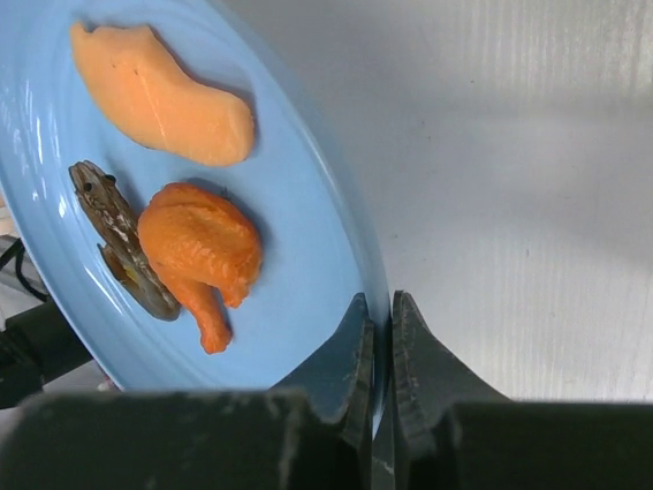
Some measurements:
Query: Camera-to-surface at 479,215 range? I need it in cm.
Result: 18.8 cm
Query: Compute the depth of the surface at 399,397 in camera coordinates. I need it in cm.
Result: 7.2 cm
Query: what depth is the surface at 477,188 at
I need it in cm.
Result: 18.5 cm
